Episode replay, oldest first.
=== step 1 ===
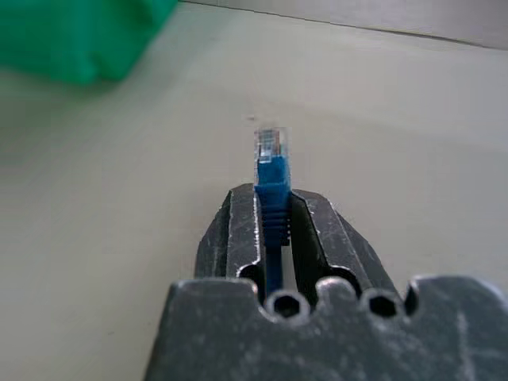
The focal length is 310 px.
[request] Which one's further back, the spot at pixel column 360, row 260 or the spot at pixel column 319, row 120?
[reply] spot at pixel column 319, row 120
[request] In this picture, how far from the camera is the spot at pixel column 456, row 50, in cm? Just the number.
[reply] 16.1
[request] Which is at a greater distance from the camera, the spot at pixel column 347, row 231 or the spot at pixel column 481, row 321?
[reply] spot at pixel column 347, row 231
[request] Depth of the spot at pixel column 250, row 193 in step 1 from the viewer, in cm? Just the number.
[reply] 8.9
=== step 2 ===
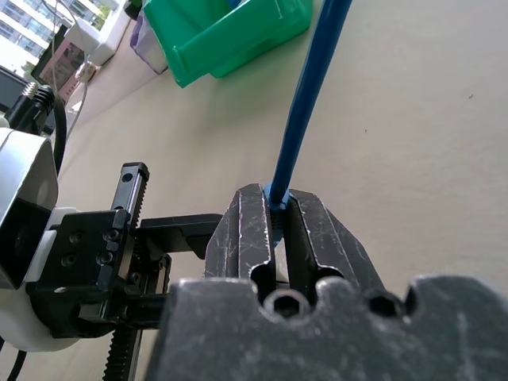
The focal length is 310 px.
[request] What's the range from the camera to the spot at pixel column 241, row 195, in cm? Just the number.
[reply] 9.0
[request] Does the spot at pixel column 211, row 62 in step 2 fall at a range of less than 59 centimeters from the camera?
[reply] yep
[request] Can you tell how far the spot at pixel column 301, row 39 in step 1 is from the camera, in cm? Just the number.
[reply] 18.0
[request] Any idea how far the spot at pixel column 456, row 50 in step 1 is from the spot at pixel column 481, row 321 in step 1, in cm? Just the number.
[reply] 16.2
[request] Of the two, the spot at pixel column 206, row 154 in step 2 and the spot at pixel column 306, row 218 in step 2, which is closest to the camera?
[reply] spot at pixel column 306, row 218 in step 2
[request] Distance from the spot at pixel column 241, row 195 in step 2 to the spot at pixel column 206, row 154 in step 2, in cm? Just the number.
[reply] 16.3
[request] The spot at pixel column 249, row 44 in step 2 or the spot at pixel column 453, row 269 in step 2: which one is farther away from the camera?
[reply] spot at pixel column 249, row 44 in step 2
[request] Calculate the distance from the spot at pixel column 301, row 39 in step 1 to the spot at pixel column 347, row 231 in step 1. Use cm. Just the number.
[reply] 14.5
